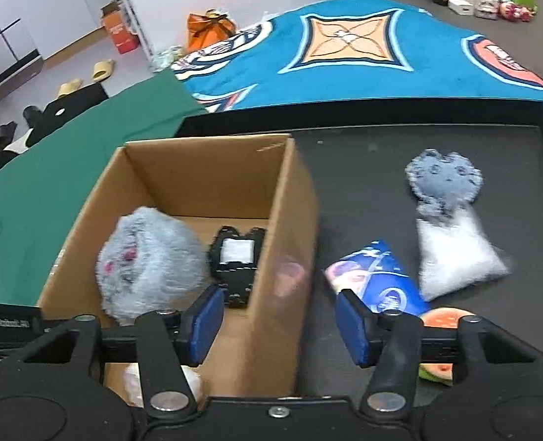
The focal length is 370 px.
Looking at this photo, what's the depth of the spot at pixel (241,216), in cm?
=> 32.2
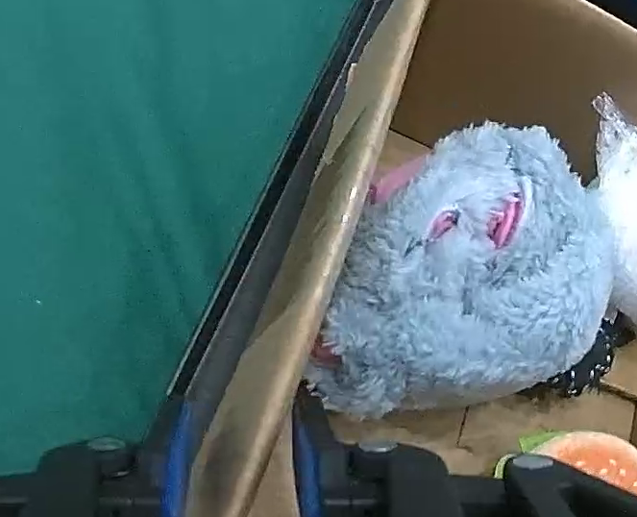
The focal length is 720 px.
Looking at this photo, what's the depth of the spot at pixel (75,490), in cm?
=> 8.6
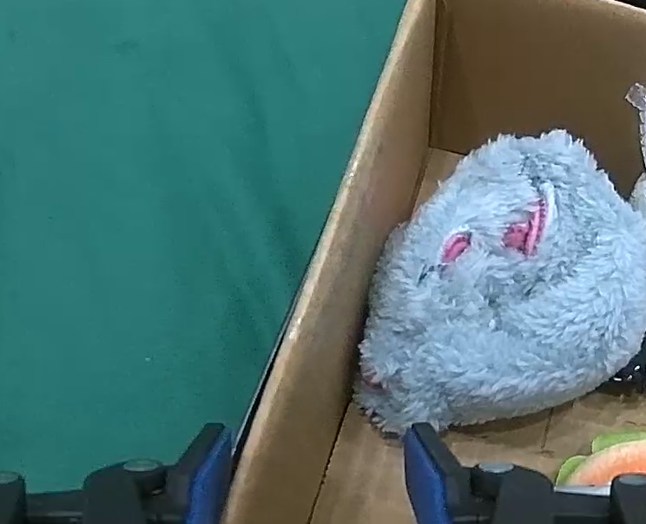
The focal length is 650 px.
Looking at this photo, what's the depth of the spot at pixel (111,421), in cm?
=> 24.1
